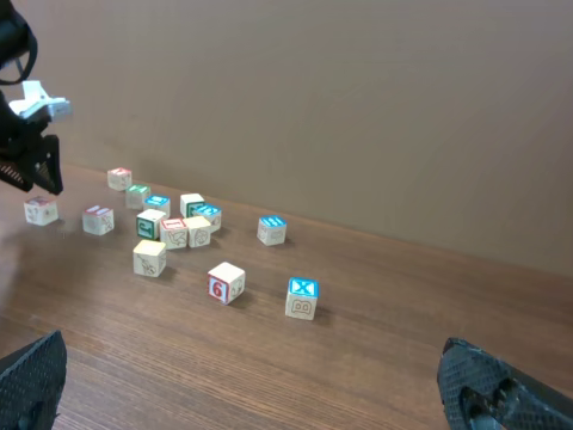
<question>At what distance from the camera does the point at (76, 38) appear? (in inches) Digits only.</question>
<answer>25.0</answer>
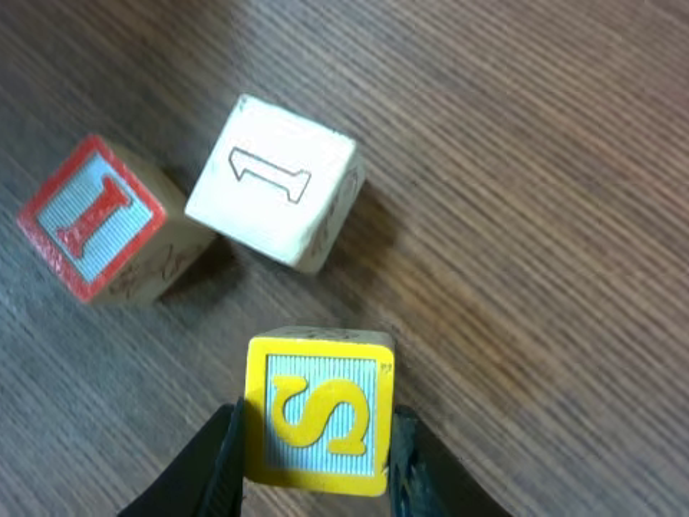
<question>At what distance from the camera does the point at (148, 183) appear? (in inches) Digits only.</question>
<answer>4.2</answer>
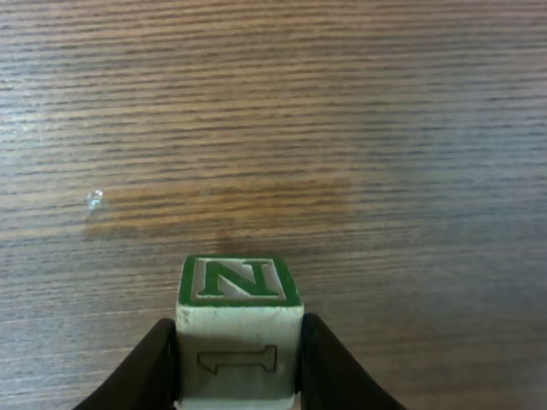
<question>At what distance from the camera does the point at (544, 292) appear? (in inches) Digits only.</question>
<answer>6.1</answer>
